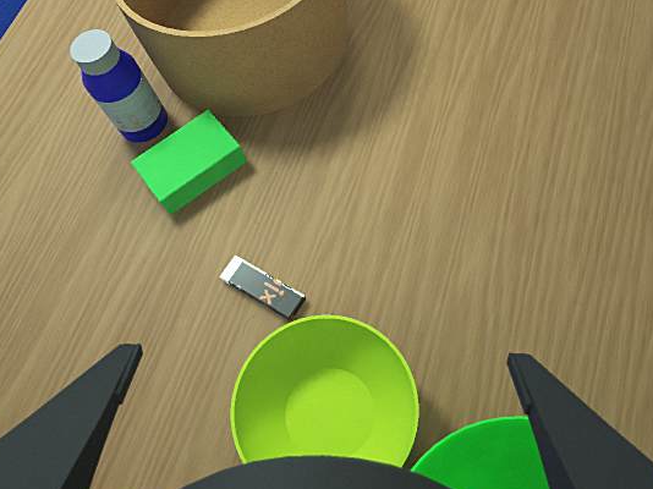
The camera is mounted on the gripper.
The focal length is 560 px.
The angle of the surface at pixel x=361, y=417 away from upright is 90°.
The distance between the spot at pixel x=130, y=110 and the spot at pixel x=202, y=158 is 6.8cm.
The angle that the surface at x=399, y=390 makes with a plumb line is 36°.
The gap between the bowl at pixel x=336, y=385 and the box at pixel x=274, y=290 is 2.6cm.
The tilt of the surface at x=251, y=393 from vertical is 33°.
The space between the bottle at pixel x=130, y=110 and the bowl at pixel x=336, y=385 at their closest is 21.4cm.
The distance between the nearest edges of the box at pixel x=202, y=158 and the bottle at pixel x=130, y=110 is 2.6cm.
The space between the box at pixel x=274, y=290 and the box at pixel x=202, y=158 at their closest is 6.5cm.
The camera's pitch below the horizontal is 65°.
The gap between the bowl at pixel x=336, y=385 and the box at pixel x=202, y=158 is 14.2cm.
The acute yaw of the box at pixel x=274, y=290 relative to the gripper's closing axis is 31°.
